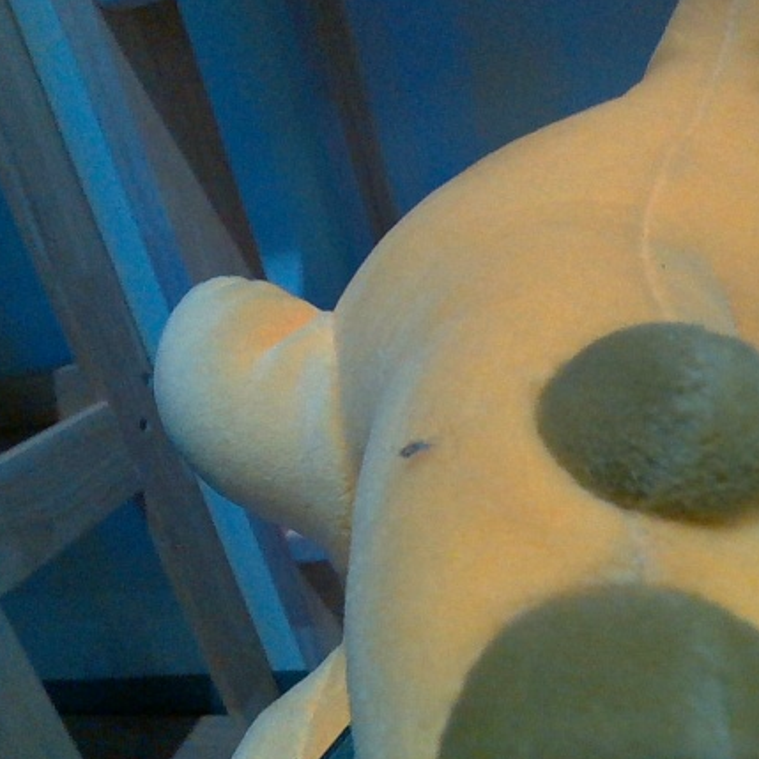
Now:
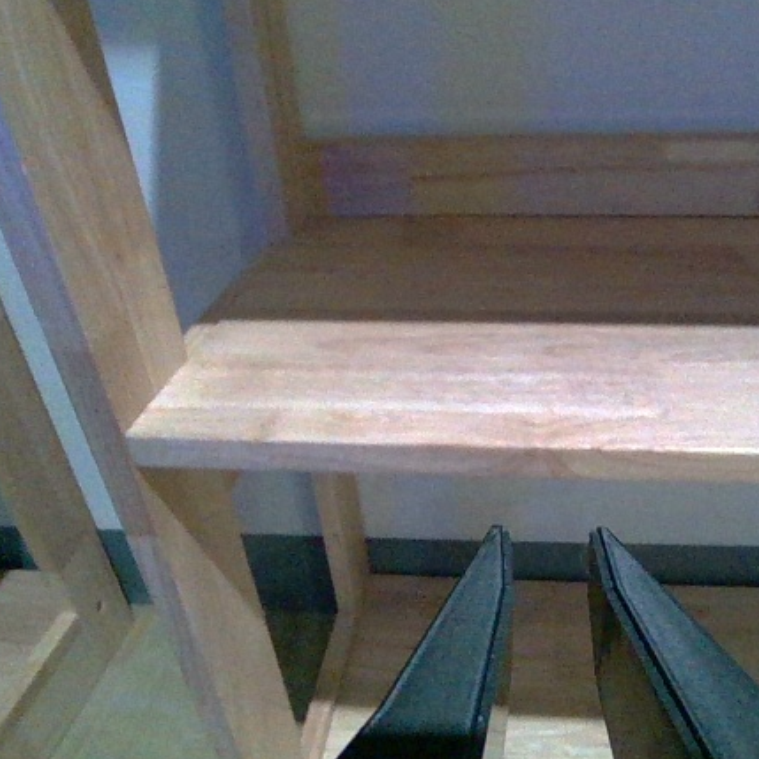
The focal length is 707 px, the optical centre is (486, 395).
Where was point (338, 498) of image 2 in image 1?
hidden
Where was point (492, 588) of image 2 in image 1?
on the gripper
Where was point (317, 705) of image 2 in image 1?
out of view
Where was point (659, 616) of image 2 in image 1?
on the gripper
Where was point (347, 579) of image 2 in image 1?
hidden
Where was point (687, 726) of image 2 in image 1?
on the gripper
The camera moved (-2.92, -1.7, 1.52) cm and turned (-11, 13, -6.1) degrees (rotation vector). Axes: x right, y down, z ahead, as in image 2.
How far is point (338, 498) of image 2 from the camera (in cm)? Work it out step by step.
Match in image 1: hidden, so can't triangulate
Estimated depth ≈ 67.6 cm
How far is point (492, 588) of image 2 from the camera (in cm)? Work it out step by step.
Match in image 1: it moves with the camera, so can't triangulate
Estimated depth ≈ 8.3 cm
